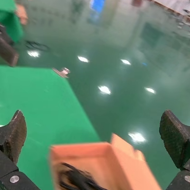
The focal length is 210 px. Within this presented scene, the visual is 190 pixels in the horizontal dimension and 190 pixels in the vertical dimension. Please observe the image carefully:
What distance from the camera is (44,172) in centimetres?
46.9

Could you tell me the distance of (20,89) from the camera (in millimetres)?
681

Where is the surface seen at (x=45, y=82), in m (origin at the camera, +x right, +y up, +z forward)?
(-0.184, 0.045, 0.760)

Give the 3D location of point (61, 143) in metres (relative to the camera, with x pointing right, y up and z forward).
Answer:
(-0.092, -0.132, 0.557)

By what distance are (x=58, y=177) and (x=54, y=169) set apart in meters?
0.021

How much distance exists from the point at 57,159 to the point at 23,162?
0.294 feet

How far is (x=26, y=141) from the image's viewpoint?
1.713 ft

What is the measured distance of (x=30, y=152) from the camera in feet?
1.634

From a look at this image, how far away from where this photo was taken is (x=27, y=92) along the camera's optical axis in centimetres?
67.8

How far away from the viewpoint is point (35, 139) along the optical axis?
535mm

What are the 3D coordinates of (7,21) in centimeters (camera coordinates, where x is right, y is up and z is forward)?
(-60.9, 50.9, 139.8)

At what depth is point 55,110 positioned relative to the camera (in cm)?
65.5

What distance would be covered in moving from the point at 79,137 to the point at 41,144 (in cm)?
11.8

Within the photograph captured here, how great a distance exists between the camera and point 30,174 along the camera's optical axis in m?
0.453

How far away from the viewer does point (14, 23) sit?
1432 mm

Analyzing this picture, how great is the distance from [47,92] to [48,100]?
3.7 centimetres
